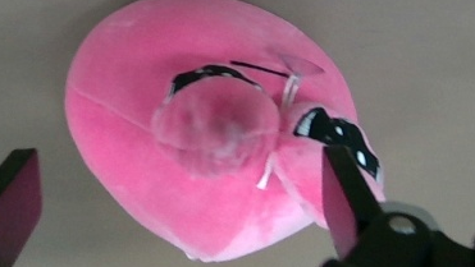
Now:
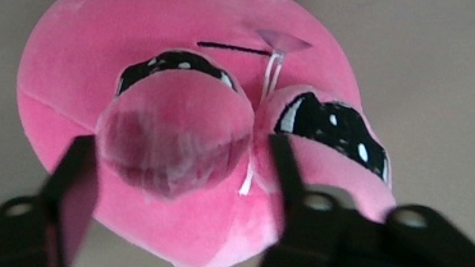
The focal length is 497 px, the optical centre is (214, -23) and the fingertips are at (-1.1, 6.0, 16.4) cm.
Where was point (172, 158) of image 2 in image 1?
[219, 141]
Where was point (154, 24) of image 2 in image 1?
[194, 43]
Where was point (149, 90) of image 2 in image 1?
[201, 90]
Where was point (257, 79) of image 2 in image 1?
[278, 95]
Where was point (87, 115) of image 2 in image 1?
[136, 113]
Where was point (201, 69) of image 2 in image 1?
[241, 78]
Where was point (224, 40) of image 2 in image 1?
[252, 61]
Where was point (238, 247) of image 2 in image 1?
[251, 236]
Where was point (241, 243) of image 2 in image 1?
[254, 232]
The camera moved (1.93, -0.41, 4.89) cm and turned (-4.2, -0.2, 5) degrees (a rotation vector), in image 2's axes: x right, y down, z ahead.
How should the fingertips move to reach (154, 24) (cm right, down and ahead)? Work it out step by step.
Match in image 1: (194, 43)
Lens distortion: small
Without the rotation = (194, 43) rotated by (4.2, 0.2, -5) degrees = (200, 8)
Shift in x = 200 - 154 = 46 px
Pixels from centre = 200 - 214 = -14 px
Depth = (focal length × move right - pixels from centre × move ahead) / shift = (497 × 1.93 - (-14) × 4.89) / 46 = (959.21 - (-68.46)) / 46 = 1027.67 / 46 = 22.3 cm
Right of the camera = (x - centre x) × depth / focal length = (154 - 214) × 22.3 / 497 = -2.7 cm
Down from the camera = (y - centre y) × depth / focal length = (24 - (-23)) × 22.3 / 497 = 2.1 cm
Offset = (right, down, depth) - fingertips = (-2.7, 2.1, 22.3) - (-1.1, 6.0, 16.4) = (-1.6, -3.9, 5.9) cm
Between the fingers? no
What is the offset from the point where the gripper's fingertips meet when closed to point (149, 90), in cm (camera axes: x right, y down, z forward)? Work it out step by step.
Match in image 1: (201, 90)
Lens distortion: small
Without the rotation = (201, 90) rotated by (4.2, 0.2, -5) degrees = (211, 53)
Shift in x = 211 - 149 = 62 px
Pixels from centre = 211 - 214 = -3 px
Depth = (focal length × move right - pixels from centre × move ahead) / shift = (497 × 1.93 - (-3) × 4.89) / 62 = (959.21 - (-14.67)) / 62 = 973.88 / 62 = 15.7 cm
Right of the camera = (x - centre x) × depth / focal length = (149 - 214) × 15.7 / 497 = -2.1 cm
Down from the camera = (y - centre y) × depth / focal length = (90 - (-23)) × 15.7 / 497 = 3.6 cm
Offset = (right, down, depth) - fingertips = (-2.1, 3.6, 15.7) - (-1.1, 6.0, 16.4) = (-1.0, -2.4, -0.7) cm
Between the fingers? no
